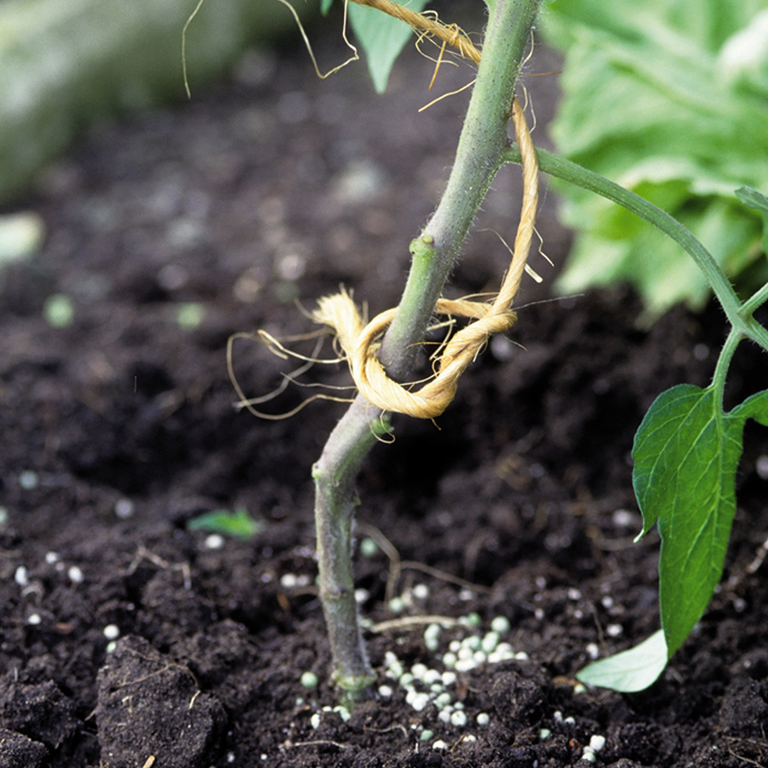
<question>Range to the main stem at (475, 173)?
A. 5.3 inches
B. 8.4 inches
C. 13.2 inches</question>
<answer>C</answer>
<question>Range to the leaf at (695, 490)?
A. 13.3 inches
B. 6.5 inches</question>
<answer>A</answer>
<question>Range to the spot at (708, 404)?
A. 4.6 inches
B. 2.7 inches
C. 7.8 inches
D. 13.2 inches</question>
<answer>D</answer>
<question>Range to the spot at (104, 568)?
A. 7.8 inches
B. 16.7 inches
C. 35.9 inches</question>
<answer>B</answer>
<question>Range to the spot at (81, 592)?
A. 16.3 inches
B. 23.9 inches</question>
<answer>A</answer>
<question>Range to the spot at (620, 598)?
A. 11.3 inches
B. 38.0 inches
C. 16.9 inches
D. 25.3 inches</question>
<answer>C</answer>
